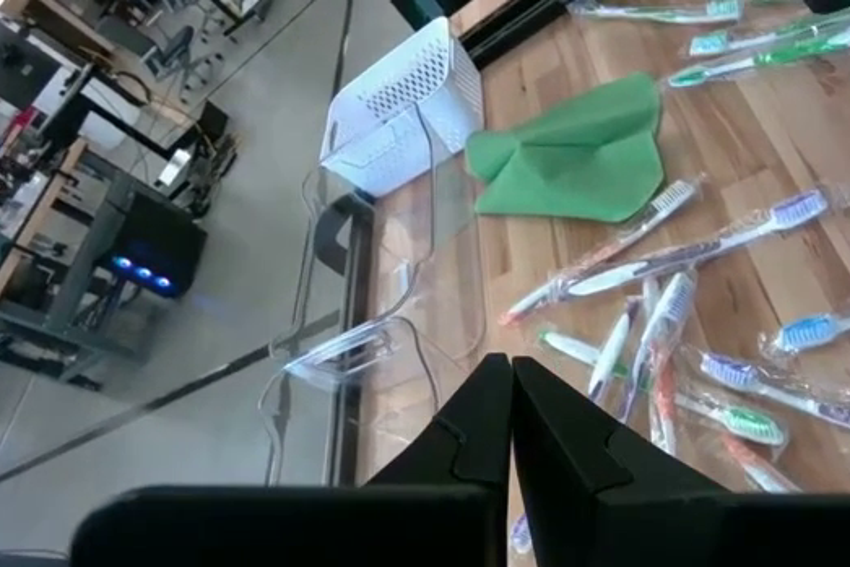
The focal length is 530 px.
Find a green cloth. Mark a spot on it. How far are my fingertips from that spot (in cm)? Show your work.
Where the fingertips would meet: at (510, 389), depth ≈ 11.0 cm
Green cloth: at (572, 164), depth ≈ 47.7 cm
Ahead = object depth − fingertip depth = 47.7 − 11.0 = 36.7 cm
Right of the fingertips ≈ 9.1 cm
Down from the fingertips ≈ -13.9 cm
Distance = √(ahead² + right² + down²) = √(36.7² + 9.1² + (-13.9)²) = 40.3 cm
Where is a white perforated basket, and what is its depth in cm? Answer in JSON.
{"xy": [446, 83], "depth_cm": 55.2}
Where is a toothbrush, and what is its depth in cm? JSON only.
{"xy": [803, 208], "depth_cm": 34.4}
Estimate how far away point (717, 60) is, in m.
0.453
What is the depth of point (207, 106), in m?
4.589
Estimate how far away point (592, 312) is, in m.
0.414
